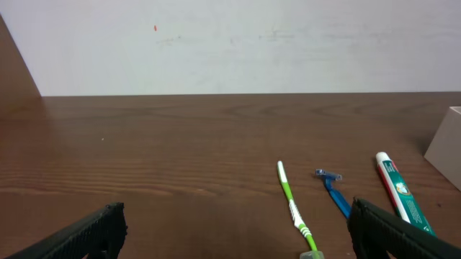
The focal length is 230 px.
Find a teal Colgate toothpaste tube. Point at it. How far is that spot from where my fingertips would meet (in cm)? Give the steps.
Where the fingertips would meet: at (229, 212), depth ~ 9.5 cm
Teal Colgate toothpaste tube: at (410, 213), depth ~ 27.0 cm
Ahead = object depth - fingertip depth = 27.0 - 9.5 = 17.5 cm
Right of the fingertips ~ 20.9 cm
Down from the fingertips ~ 6.4 cm
Distance = sqrt(ahead**2 + right**2 + down**2) = sqrt(17.5**2 + 20.9**2 + 6.4**2) = 28.0 cm
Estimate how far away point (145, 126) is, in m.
0.489
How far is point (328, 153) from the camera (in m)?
0.393
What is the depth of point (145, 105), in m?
0.577
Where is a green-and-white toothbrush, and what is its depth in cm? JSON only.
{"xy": [301, 226], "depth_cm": 26.6}
